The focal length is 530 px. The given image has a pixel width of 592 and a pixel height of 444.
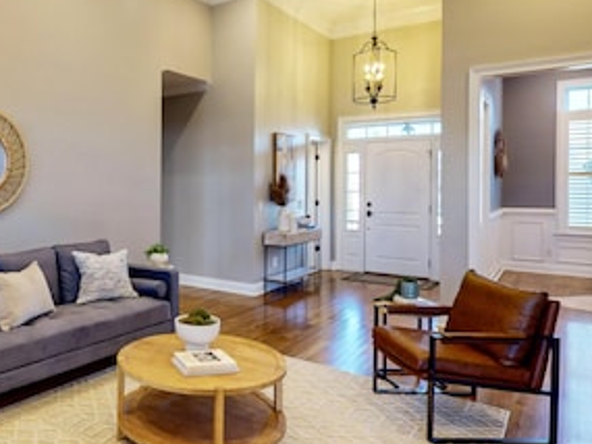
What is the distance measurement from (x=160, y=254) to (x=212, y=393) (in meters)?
2.69

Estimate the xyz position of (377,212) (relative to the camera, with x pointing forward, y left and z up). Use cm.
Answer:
(855, -110, 17)

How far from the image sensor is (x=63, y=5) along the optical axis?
14.5 feet

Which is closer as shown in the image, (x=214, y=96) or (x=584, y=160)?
(x=214, y=96)

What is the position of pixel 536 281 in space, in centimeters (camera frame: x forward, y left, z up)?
(839, -315, -78)

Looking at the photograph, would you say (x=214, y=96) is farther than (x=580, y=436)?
Yes

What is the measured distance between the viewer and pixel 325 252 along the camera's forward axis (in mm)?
8771

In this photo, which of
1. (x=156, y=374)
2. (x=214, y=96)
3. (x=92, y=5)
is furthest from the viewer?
(x=214, y=96)

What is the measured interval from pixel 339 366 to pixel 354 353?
351 millimetres

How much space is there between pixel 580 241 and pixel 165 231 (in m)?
6.03

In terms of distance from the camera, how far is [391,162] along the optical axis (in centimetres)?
840

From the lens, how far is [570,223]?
896cm

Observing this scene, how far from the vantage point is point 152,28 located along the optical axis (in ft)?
18.4

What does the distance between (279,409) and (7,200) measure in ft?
8.98

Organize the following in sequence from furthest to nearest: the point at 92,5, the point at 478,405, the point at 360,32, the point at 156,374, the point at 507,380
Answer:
1. the point at 360,32
2. the point at 92,5
3. the point at 478,405
4. the point at 507,380
5. the point at 156,374

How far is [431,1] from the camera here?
25.1ft

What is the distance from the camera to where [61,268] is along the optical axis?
394 cm

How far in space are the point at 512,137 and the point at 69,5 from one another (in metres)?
7.14

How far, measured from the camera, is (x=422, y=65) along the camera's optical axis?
818 cm

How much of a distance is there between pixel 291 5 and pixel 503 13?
2.90 m

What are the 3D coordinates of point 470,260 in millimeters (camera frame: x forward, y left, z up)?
(5513, -1528, -337)

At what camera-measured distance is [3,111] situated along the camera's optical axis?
3.90 m
